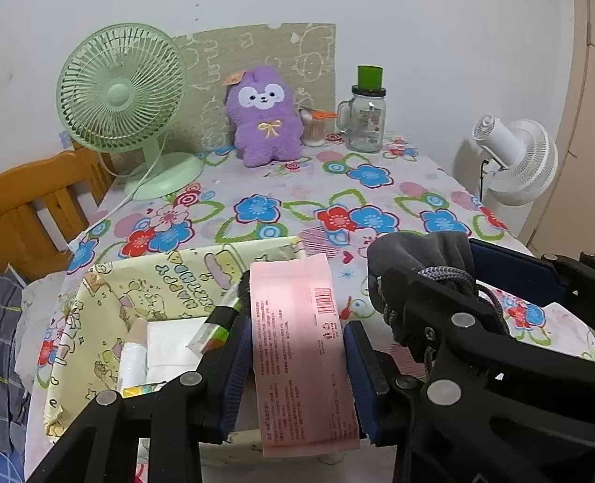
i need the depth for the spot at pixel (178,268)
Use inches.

9

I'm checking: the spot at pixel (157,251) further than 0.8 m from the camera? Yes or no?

no

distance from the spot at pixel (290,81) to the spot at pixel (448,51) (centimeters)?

46

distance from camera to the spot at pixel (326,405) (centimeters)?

10

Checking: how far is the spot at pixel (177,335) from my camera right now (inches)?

9

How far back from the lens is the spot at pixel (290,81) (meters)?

0.59

